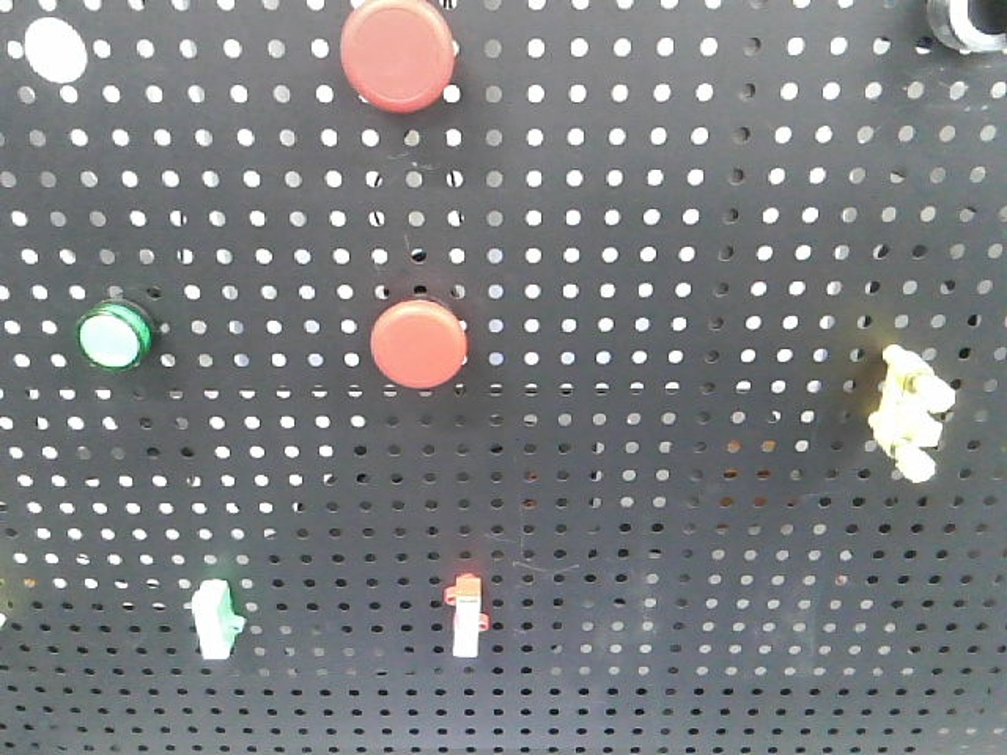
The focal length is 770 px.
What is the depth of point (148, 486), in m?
0.369
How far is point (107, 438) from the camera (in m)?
0.357
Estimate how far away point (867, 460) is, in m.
0.367
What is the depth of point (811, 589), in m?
0.398
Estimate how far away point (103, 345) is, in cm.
32.1
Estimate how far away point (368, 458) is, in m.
0.361
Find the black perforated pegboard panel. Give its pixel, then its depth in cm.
(405, 376), 31.7 cm
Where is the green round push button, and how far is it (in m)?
(115, 335), 0.320 m
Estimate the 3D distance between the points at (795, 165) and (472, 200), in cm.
12.8
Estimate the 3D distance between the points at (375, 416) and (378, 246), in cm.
8.0
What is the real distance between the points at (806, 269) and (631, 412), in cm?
9.6
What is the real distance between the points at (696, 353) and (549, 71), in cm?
13.3
